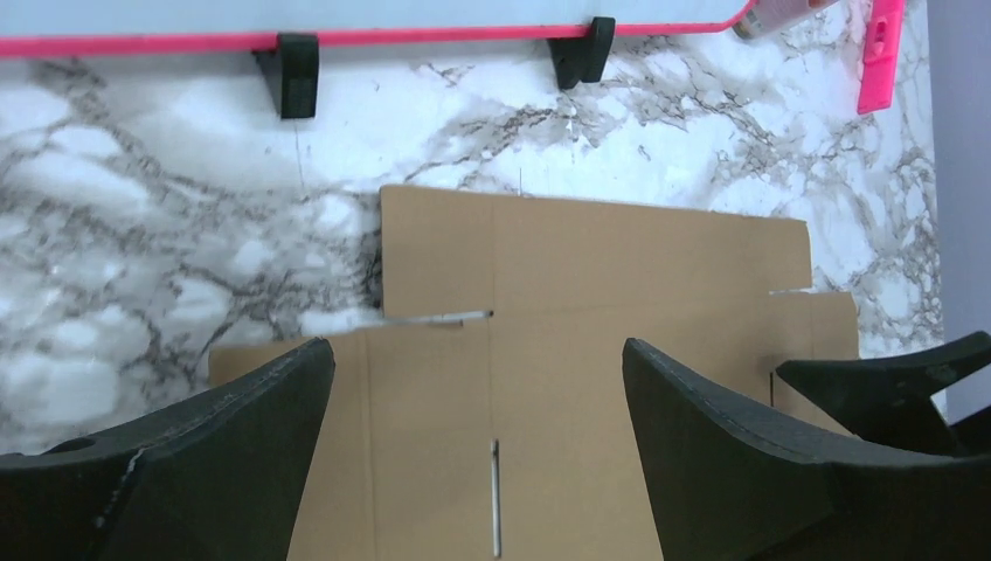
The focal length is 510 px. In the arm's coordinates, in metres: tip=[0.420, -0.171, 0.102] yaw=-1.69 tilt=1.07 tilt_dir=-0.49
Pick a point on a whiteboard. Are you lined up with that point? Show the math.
Whiteboard: pixel (35, 32)
Spot straight below the gripper: (375, 344)
Offset right in the picture ~ -0.110 m
Offset up in the picture ~ 0.089 m
Picture right, in the arm's axes = (cos(yaw), sin(yaw)) = (cos(-1.69), sin(-1.69)) = (-0.119, -0.993)
Picture up, in the arm's axes = (-sin(yaw), cos(yaw)) = (0.993, -0.119)
Move = offset right * picture right + offset up * picture up = -0.110 * (-0.119, -0.993) + 0.089 * (0.993, -0.119) = (0.101, 0.099) m
Goal = tip + move = (0.420, -0.171) + (0.101, 0.099) = (0.521, -0.072) m
Distance to move = sqrt(0.101**2 + 0.099**2) = 0.141 m
Lined up (within 0.02 m)? 0.141 >= 0.02, so no
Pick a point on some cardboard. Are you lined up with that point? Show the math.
Cardboard: pixel (589, 274)
Spot straight below the gripper: (375, 344)
Offset right in the picture ~ 0.123 m
Offset up in the picture ~ 0.037 m
Picture right, in the arm's axes = (cos(yaw), sin(yaw)) = (cos(-1.69), sin(-1.69)) = (-0.119, -0.993)
Picture up, in the arm's axes = (-sin(yaw), cos(yaw)) = (0.993, -0.119)
Move = offset right * picture right + offset up * picture up = 0.123 * (-0.119, -0.993) + 0.037 * (0.993, -0.119) = (0.022, -0.127) m
Goal = tip + move = (0.420, -0.171) + (0.022, -0.127) = (0.442, -0.298) m
Distance to move = sqrt(0.022**2 + (-0.127)**2) = 0.129 m
Lined up (within 0.02 m)? 0.129 >= 0.02, so no
